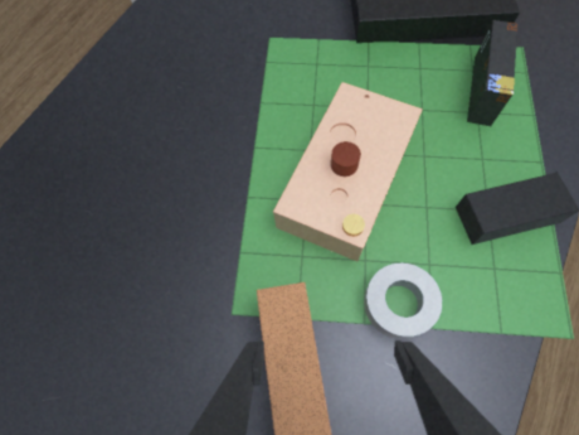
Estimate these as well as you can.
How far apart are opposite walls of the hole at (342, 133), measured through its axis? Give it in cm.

Roughly 2.5 cm

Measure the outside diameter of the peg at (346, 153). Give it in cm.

Roughly 2.6 cm

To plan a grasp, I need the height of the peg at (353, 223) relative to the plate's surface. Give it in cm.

Roughly 0.6 cm

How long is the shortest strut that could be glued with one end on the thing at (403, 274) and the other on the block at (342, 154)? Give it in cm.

Roughly 2.1 cm

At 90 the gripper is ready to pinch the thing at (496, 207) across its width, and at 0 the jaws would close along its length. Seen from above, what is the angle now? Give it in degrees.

Roughly 14°

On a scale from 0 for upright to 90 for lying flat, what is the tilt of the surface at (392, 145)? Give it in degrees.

Roughly 90°

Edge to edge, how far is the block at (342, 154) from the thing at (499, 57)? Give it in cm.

Roughly 5.9 cm

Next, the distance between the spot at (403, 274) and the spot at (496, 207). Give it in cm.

Roughly 10.4 cm

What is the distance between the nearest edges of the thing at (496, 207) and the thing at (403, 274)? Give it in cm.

Roughly 5.9 cm

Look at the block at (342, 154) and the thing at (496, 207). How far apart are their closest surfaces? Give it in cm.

Roughly 6.5 cm

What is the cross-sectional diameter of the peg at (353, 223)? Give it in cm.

Roughly 1.8 cm

